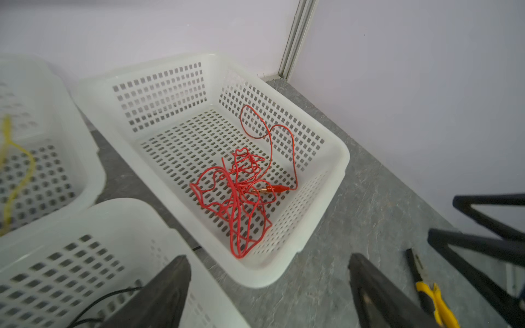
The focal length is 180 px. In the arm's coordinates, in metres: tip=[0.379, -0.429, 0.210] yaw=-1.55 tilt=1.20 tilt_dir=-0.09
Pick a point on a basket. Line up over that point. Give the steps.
Basket: pixel (163, 107)
Where the gripper would land: (226, 308)
Error right in the image ≈ -0.158 m
Error up in the image ≈ 0.281 m
Image right, in the arm's axes = (cos(yaw), sin(yaw)) = (cos(-1.55), sin(-1.55)) = (0.021, -1.000)
Image up, in the arm's axes = (-sin(yaw), cos(yaw)) = (1.000, 0.021)
Move = error right × image right + error up × image up = -0.158 × (0.021, -1.000) + 0.281 × (1.000, 0.021) = (0.278, 0.164) m
New position = tip + move = (0.379, -0.429) + (0.278, 0.164) = (0.657, -0.265) m
Distance to move = √(0.278² + 0.164²) = 0.323 m
Lined up before moving (within 0.02 m)? 0.323 ≥ 0.02, so no
